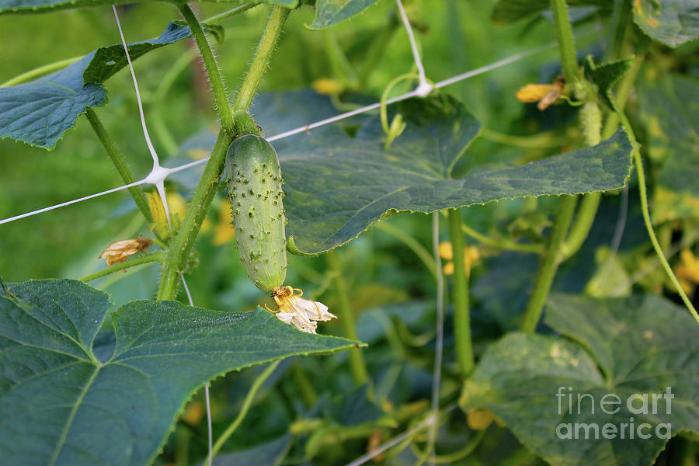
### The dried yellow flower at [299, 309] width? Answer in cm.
1.6 centimeters

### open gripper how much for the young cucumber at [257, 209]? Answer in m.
0.022 meters

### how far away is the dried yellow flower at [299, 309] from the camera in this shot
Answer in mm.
427 millimeters

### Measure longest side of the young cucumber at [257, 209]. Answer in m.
0.071 meters

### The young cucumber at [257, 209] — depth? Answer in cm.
41.3 centimeters

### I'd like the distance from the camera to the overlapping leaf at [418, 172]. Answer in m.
0.520 meters

